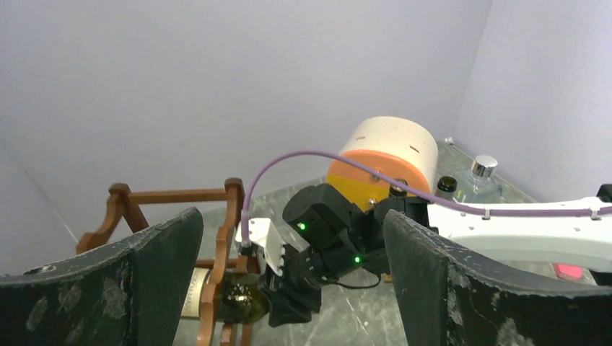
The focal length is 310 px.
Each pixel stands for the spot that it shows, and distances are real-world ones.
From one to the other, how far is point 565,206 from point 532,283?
1.109 feet

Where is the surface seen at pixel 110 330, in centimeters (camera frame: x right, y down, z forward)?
(-5.0, 4.0, 7.9)

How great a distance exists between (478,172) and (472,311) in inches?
19.07

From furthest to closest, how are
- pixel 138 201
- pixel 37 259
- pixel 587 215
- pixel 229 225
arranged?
pixel 37 259, pixel 138 201, pixel 229 225, pixel 587 215

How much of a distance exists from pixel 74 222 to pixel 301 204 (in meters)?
0.675

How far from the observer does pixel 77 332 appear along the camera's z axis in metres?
0.068

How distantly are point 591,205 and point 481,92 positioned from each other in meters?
0.760

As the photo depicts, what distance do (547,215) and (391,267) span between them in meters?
0.273

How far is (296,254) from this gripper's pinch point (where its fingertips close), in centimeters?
29.9

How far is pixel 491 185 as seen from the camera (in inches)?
19.37

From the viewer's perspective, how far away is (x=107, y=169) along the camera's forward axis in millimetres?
708

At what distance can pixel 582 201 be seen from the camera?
318mm

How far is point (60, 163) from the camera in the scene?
66.2 cm

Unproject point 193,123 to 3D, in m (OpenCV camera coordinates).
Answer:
(-0.260, -0.120, 0.727)

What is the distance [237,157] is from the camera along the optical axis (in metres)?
0.821

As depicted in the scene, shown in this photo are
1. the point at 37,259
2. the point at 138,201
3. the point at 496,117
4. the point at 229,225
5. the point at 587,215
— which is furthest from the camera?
the point at 496,117

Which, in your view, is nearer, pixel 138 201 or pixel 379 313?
pixel 138 201

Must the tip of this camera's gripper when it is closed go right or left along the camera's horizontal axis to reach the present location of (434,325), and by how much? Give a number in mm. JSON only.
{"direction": "right", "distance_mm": 44}

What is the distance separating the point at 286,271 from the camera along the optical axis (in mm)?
420

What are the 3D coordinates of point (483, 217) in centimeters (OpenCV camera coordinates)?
(19.0, 4.5, 33.0)

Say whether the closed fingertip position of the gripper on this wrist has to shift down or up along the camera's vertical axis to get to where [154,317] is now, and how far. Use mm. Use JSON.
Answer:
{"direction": "down", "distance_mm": 29}

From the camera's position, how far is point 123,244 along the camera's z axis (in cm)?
9.5

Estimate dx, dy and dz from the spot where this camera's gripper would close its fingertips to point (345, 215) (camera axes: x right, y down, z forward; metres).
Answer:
(0.053, 0.030, 0.212)

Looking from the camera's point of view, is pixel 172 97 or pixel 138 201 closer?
pixel 138 201

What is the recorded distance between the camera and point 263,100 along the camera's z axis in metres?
0.762

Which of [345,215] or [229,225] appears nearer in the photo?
[345,215]

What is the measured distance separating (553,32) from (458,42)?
0.219 meters
